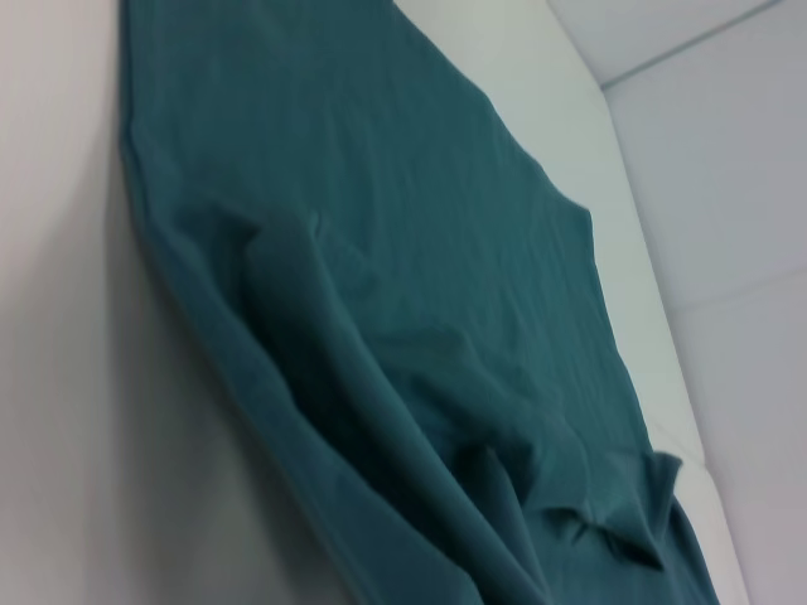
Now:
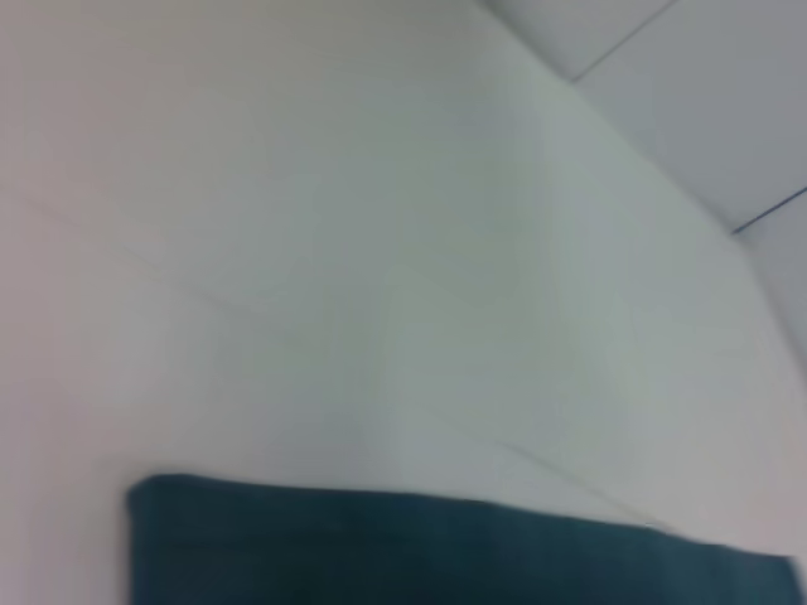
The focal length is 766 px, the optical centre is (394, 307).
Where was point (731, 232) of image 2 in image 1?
[599, 87]
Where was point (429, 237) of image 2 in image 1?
out of view
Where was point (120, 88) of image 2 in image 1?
out of view
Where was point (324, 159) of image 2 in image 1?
out of view
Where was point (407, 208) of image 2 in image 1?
out of view
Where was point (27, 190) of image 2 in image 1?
out of view
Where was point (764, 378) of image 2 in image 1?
[610, 214]
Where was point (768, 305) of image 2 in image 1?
[620, 158]
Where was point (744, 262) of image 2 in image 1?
[605, 115]
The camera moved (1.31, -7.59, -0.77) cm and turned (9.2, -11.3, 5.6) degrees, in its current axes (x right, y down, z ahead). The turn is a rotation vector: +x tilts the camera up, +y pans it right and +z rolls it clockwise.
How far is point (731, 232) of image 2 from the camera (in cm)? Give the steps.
In image 1: (599, 87)
Lens distortion: small
Corrected for the turn = (599, 87) rotated by (-9.2, 11.3, -5.6) degrees = (743, 178)
Shift in y = 178 - 232 = -54 px
Pixels from centre = 178 - 307 = -129 px
Depth = (focal length · move down - pixels from centre · move ahead) / shift = (766 · (-7.59) - (-129) · (-0.77)) / (-54) = (-5813.94 - 99.33) / (-54) = -5913.27 / (-54) = 109.5 cm
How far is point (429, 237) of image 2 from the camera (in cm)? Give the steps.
In image 1: out of view, so can't triangulate
Depth by eye ≈ 46.7 cm
